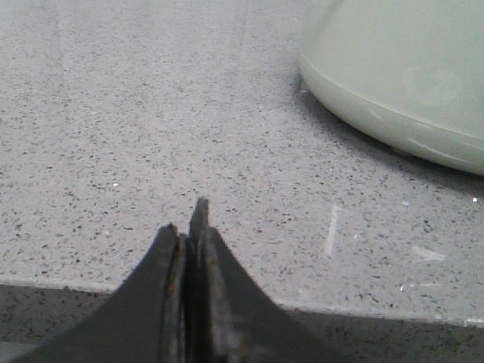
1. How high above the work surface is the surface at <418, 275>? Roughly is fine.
0.00 m
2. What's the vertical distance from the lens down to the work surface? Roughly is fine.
0.14 m
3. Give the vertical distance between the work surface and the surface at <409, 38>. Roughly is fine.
0.08 m
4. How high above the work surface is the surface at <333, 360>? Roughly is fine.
0.09 m
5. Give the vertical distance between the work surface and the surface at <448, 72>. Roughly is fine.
0.07 m
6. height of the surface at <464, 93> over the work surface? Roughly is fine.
0.06 m
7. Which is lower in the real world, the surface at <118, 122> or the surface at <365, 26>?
the surface at <118, 122>
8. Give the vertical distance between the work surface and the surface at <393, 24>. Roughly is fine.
0.08 m
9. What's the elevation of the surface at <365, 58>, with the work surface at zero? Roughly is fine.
0.06 m
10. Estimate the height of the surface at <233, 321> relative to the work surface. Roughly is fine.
0.08 m
